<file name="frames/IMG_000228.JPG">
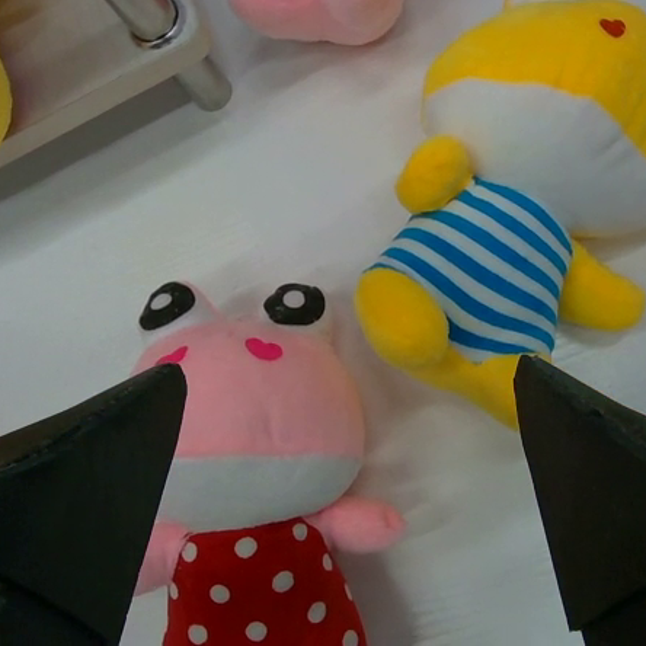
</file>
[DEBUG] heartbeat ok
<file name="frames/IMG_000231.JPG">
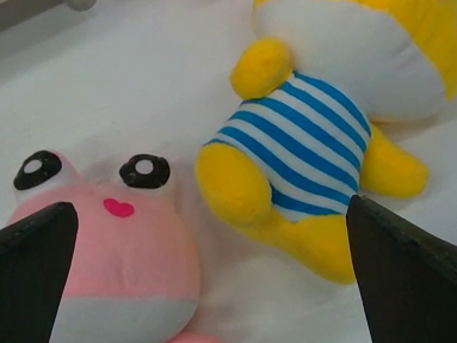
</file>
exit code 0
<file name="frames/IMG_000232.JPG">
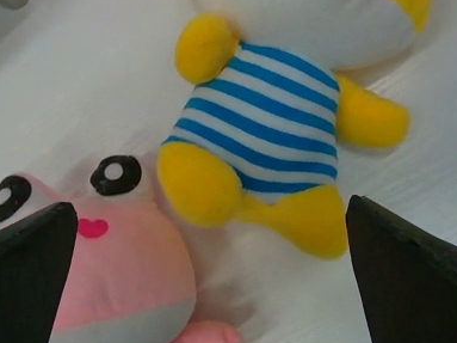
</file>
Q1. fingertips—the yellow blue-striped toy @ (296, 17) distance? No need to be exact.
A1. 102 millimetres

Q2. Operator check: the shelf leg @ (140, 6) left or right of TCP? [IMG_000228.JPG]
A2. left

